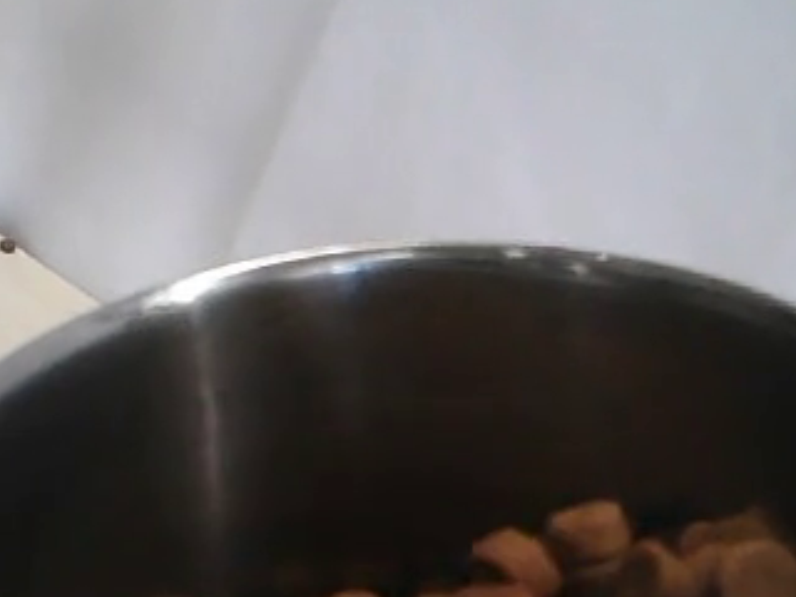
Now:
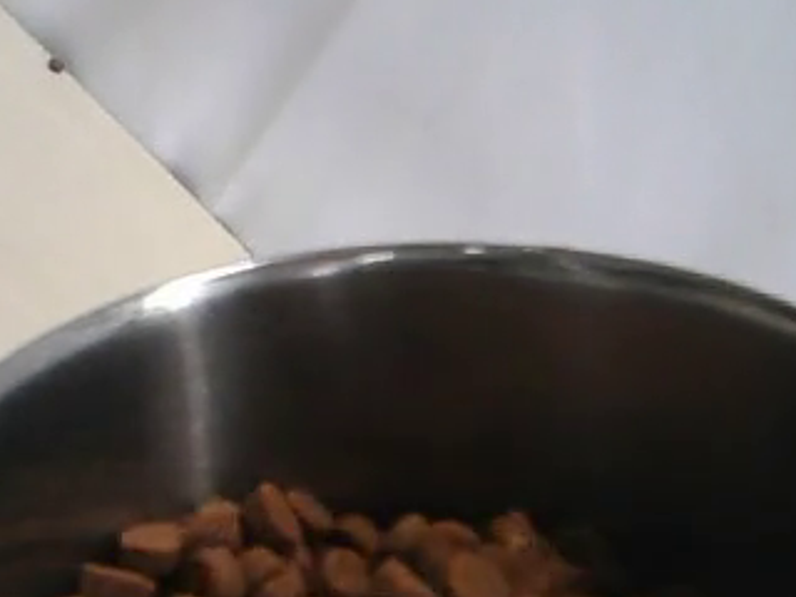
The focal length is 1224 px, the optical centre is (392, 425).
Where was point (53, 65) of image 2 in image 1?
[4, 246]
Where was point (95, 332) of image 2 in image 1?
moved
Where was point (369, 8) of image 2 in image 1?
[294, 134]
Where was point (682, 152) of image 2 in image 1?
[633, 221]
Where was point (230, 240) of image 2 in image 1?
hidden
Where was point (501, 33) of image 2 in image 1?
[427, 135]
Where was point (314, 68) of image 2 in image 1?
[253, 202]
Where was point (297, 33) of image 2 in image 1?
[230, 171]
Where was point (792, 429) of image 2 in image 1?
moved
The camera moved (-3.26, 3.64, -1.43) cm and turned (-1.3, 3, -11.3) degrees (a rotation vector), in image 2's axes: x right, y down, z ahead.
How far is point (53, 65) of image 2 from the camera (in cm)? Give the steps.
Match in image 1: (4, 246)
Lens distortion: small
Corrected for the turn = (4, 246) rotated by (1.3, -3, 11.3) degrees = (-23, 134)
Parallax in x = -23 − 53 = -76 px
Pixels from centre = -23 − 392 = -415 px
Depth = (focal length × move right − pixels from centre × move ahead) / parallax = (1224 × (-3.26) − (-415) × (-1.43)) / (-76) = (-3990.24 − 593.45) / (-76) = -4583.69 / (-76) = 60.3 cm
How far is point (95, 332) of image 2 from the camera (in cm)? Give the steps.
Match in image 1: it moved, so can't triangulate
Depth by eye ≈ 13.4 cm
